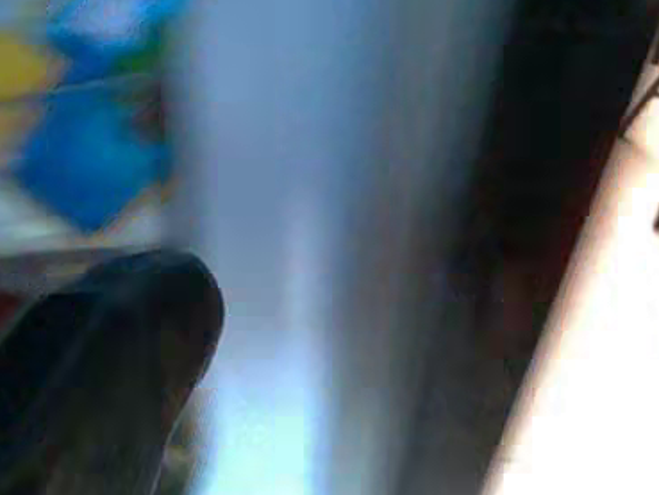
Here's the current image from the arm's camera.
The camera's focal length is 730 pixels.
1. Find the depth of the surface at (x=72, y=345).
about 2.7 in
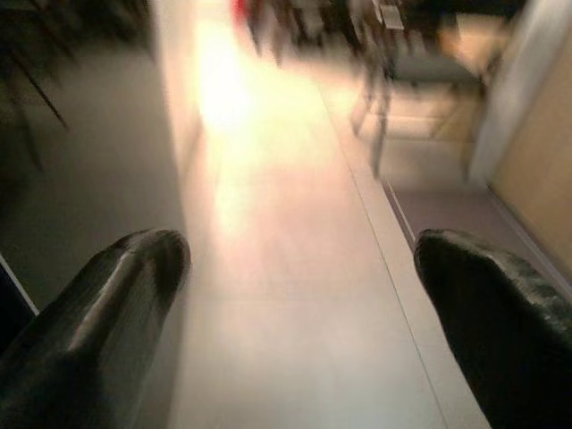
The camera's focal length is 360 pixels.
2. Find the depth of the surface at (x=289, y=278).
about 40.6 in
